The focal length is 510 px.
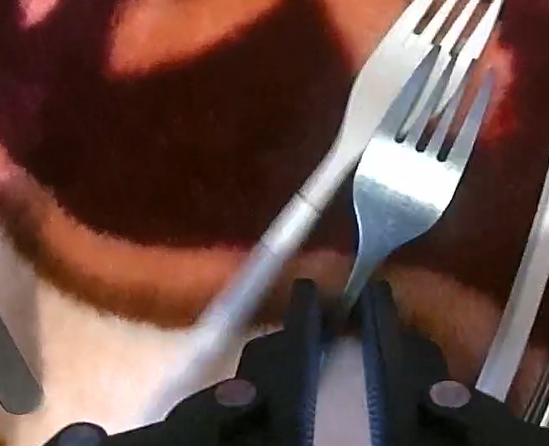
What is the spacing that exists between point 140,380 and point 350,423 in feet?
0.206

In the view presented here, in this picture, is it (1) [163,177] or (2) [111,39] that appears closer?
(1) [163,177]

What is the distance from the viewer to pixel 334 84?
13.8cm

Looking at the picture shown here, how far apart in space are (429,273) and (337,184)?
0.107 feet

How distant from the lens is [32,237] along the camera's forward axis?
0.552ft

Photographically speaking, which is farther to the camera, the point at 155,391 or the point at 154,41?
the point at 154,41

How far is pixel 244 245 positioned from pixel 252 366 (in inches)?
1.93

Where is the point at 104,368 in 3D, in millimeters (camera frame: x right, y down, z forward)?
(-53, 46, 149)

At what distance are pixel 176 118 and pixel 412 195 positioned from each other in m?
0.077

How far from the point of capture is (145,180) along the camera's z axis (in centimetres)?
15.4

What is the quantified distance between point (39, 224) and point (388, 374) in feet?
0.435

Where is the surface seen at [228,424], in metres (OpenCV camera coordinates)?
(-0.008, 0.033, 0.078)

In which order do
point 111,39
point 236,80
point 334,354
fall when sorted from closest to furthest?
1. point 334,354
2. point 236,80
3. point 111,39

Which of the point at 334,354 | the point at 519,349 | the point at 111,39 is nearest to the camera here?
the point at 519,349

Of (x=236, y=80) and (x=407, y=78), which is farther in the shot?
(x=236, y=80)

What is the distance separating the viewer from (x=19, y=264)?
0.169 m

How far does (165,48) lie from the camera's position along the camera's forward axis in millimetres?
162

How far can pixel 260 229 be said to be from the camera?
0.137 metres

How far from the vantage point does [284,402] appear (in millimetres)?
84

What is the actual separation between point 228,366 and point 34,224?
8.9cm

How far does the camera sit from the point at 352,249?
0.127 meters

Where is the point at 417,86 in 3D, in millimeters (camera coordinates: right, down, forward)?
(37, -35, 126)

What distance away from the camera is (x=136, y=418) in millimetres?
142
